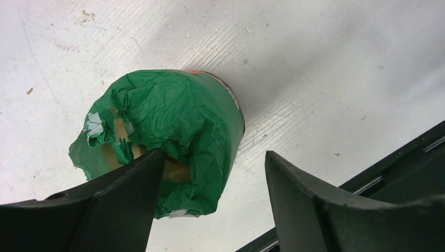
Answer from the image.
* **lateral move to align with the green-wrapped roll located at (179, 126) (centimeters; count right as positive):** -2.1
